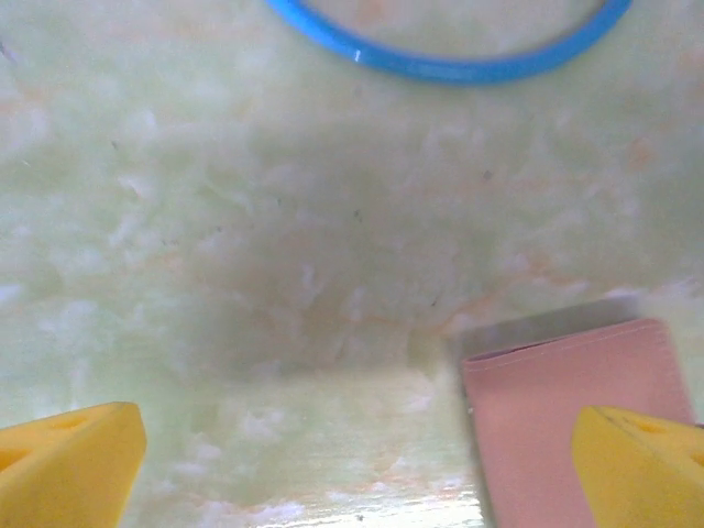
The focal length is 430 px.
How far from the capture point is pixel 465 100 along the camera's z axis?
0.168 meters

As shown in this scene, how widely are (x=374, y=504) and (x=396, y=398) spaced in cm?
3.8

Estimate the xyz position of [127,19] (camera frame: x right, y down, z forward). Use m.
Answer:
(-0.082, -0.089, 0.157)

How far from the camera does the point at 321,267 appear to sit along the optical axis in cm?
15.7

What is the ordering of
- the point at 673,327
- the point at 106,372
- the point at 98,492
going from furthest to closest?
the point at 673,327, the point at 106,372, the point at 98,492

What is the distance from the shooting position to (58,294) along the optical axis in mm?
147

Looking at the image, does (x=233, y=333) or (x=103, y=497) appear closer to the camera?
(x=103, y=497)

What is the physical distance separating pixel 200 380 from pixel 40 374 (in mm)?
53

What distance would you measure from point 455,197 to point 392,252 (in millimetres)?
33

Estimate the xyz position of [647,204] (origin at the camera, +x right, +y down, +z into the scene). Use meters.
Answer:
(0.119, -0.024, 0.173)

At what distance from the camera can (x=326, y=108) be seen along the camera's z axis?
162 millimetres

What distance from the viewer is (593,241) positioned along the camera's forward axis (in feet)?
0.554

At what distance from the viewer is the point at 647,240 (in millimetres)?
171

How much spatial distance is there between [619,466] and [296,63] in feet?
0.514

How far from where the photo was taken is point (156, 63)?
157mm

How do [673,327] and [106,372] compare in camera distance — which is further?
[673,327]

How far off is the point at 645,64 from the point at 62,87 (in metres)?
0.227

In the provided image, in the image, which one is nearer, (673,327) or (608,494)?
(608,494)

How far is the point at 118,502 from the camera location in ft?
0.278

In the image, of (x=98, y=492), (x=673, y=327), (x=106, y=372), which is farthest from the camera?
(x=673, y=327)

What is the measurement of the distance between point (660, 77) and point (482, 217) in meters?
0.100

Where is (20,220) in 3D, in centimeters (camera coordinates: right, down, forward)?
(-11.4, -1.5, 14.7)

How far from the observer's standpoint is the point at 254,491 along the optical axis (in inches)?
5.83
